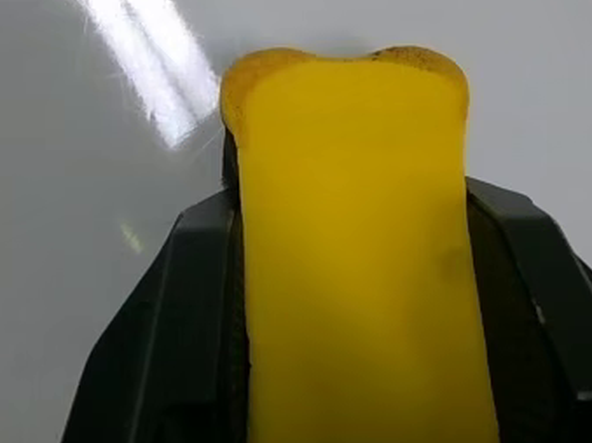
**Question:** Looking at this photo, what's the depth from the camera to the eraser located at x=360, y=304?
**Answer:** 7.8 centimeters

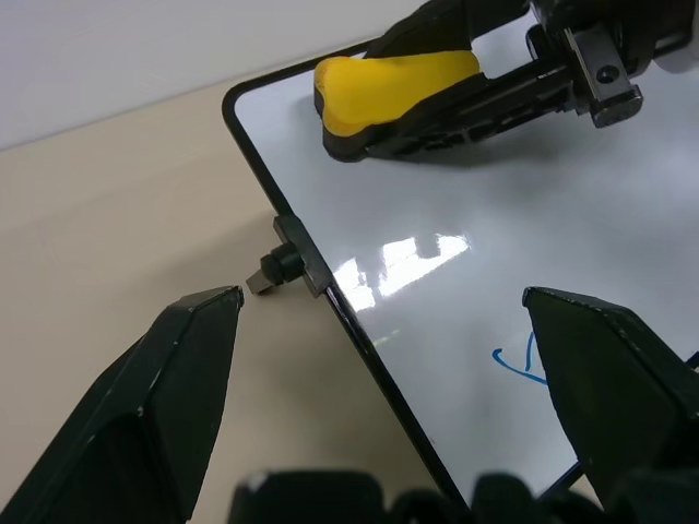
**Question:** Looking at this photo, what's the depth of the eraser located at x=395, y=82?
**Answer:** 16.8 centimeters

